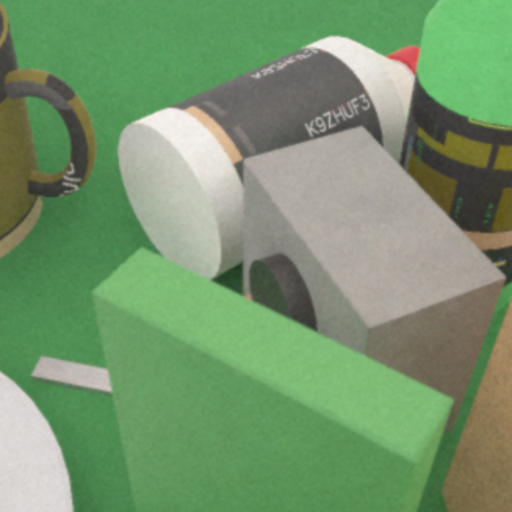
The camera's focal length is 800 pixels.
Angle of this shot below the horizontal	44°
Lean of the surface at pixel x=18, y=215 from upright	3°
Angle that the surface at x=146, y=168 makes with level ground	90°
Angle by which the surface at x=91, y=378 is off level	1°
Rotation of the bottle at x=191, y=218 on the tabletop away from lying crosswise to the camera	40°
